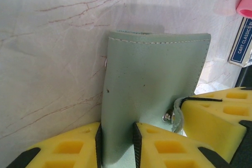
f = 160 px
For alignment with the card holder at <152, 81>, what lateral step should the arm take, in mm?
17 mm right.
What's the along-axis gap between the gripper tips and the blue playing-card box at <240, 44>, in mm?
109 mm.
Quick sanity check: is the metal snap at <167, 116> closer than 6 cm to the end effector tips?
Yes.
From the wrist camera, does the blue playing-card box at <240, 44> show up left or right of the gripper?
Right.
